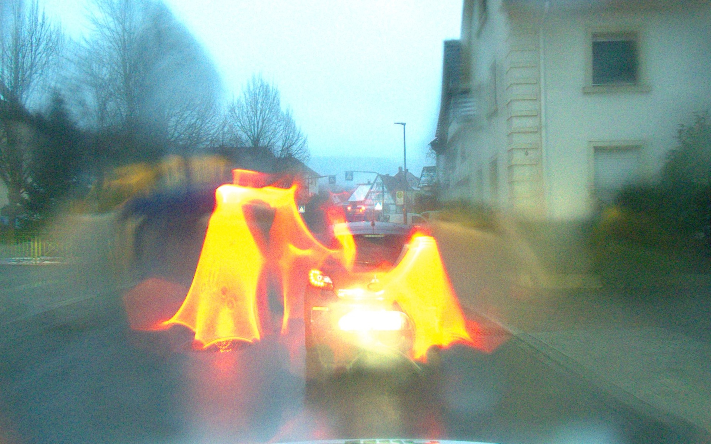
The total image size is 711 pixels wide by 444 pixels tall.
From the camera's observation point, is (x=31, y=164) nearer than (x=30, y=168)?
Yes

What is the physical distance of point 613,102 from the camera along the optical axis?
14.4 metres

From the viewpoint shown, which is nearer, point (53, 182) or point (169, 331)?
point (169, 331)

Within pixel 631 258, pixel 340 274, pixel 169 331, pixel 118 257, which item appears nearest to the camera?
pixel 340 274

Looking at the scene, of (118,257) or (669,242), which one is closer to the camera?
(669,242)

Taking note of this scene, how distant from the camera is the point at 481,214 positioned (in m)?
19.8

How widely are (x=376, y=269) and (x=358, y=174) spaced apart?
54905mm

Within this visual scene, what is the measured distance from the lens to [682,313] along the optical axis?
8.91 meters

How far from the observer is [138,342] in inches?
295

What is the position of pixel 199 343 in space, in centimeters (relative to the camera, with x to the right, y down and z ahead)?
(-204, 150, 752)

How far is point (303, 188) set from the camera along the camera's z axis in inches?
2762

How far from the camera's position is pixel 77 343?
751 cm

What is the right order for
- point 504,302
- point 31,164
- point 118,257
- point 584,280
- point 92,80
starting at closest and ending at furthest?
point 504,302 < point 584,280 < point 118,257 < point 92,80 < point 31,164

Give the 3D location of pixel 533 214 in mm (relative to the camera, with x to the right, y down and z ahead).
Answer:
(4159, -100, 14482)

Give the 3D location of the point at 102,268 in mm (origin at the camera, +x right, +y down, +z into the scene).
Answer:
(-7724, 1431, 17841)

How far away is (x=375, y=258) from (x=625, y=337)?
344cm

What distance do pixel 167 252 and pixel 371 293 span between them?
9.83 meters

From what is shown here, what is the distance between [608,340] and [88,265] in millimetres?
16229

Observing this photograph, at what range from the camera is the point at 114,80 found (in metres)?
25.3

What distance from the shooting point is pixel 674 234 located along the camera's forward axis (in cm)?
1272

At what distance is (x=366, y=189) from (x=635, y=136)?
155ft

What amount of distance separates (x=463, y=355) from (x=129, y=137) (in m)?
22.6

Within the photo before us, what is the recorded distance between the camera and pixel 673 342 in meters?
7.04
